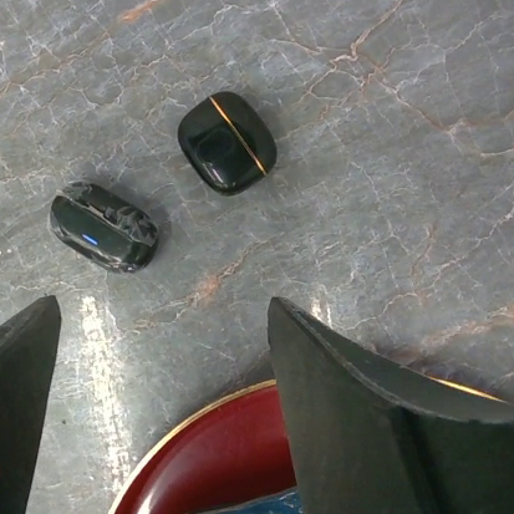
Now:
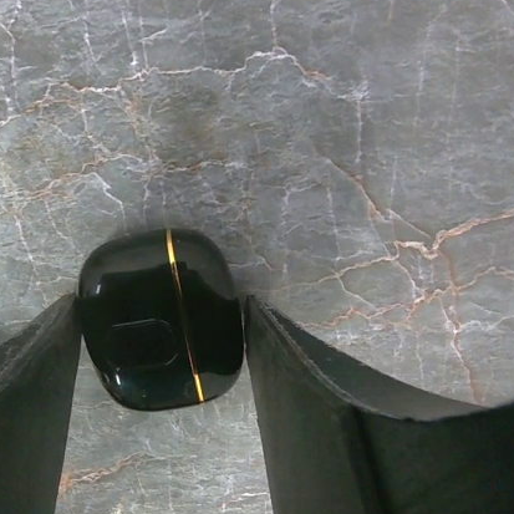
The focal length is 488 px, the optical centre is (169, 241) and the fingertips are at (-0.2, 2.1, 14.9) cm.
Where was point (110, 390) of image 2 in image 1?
[210, 185]
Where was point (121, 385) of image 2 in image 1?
[217, 175]
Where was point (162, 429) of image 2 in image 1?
[256, 222]
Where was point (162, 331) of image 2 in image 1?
[223, 133]
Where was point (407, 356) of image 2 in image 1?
[375, 118]
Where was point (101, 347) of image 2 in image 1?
[196, 161]
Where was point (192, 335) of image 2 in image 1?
[236, 134]
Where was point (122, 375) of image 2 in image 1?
[214, 167]
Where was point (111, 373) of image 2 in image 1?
[209, 171]
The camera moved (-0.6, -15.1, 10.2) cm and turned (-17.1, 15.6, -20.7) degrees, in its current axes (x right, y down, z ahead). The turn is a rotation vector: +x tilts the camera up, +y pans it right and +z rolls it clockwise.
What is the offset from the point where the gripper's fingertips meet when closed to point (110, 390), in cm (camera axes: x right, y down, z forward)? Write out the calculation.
Same point in image 1: (210, 185)
Lens distortion: small
With the camera's turn undone = (210, 185) rotated by (17.1, -15.6, 20.7) degrees = (123, 24)
Shift in y = 24 − 390 = -366 px
Pixels from centre = 24 − 241 = -217 px
Depth = (focal length × move down − pixels from centre × move ahead) ÷ shift = (488 × (-15.1) − (-217) × 10.2) ÷ (-366) = (-7368.8 − (-2213.4)) ÷ (-366) = -5155.4 ÷ (-366) = 14.1 cm
Right of the camera = (x − centre x) × depth ÷ focal length = (110 − 169) × 14.1 ÷ 488 = -1.7 cm
Down from the camera = (y − centre y) × depth ÷ focal length = (390 − 241) × 14.1 ÷ 488 = 4.3 cm
Offset = (right, down, depth) − fingertips = (-1.7, 4.3, 14.1) − (-0.2, 2.1, 14.9) = (-1.5, 2.2, -0.8) cm
Between the fingers? yes
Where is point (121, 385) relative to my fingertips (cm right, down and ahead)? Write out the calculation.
Same point in image 1: (217, 175)
Lens distortion: small
With the camera's turn undone = (217, 175) rotated by (17.1, -15.6, 20.7) degrees = (134, 16)
Shift in y = 16 − 385 = -369 px
Pixels from centre = 16 − 241 = -225 px
Depth = (focal length × move down − pixels from centre × move ahead) ÷ shift = (488 × (-15.1) − (-225) × 10.2) ÷ (-369) = (-7368.8 − (-2295)) ÷ (-369) = -5073.8 ÷ (-369) = 13.8 cm
Right of the camera = (x − centre x) × depth ÷ focal length = (121 − 169) × 13.8 ÷ 488 = -1.4 cm
Down from the camera = (y − centre y) × depth ÷ focal length = (385 − 241) × 13.8 ÷ 488 = 4.1 cm
Offset = (right, down, depth) − fingertips = (-1.4, 4.1, 13.8) − (-0.2, 2.1, 14.9) = (-1.2, 2.0, -1.1) cm
Between the fingers? yes
